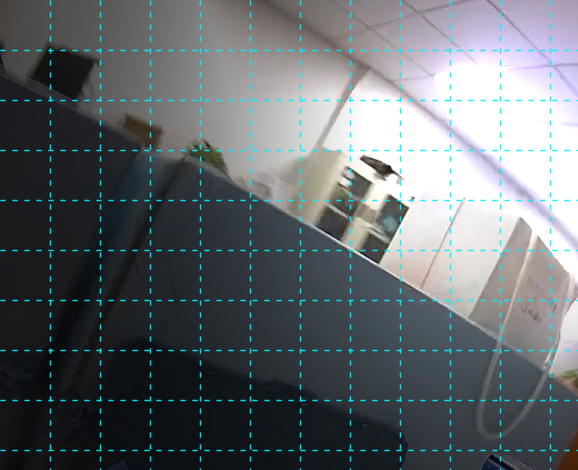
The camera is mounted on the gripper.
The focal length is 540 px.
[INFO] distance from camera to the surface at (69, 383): 23.4 centimetres
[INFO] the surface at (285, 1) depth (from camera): 371.4 centimetres
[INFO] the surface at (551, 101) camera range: 304.6 centimetres
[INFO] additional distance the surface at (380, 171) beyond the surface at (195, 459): 366.7 centimetres
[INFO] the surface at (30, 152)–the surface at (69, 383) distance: 11.0 centimetres
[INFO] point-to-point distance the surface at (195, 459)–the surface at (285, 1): 392.4 centimetres
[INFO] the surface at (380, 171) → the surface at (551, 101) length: 136.6 centimetres
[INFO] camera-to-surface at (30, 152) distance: 22.7 centimetres
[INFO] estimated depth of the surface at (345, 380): 30.3 centimetres
